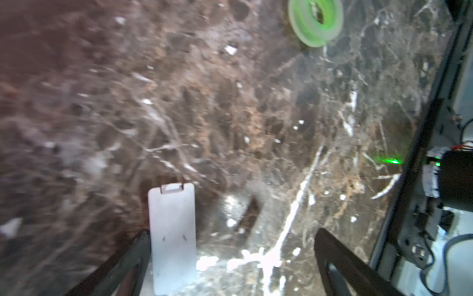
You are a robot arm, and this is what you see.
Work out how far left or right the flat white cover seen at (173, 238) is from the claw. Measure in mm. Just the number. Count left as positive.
+34
